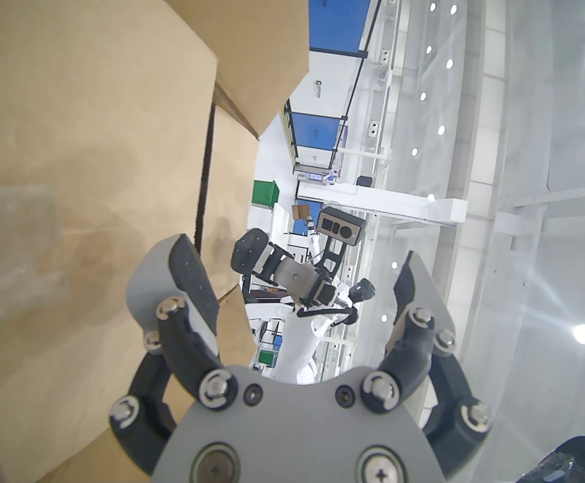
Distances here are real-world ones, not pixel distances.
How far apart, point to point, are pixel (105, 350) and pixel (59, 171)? 9.9 centimetres.
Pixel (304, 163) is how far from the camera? 574.6 centimetres.
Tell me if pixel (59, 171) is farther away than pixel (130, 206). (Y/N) N.
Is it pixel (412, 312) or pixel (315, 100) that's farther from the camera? Pixel (315, 100).
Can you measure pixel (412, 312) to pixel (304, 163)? 602.8 centimetres.
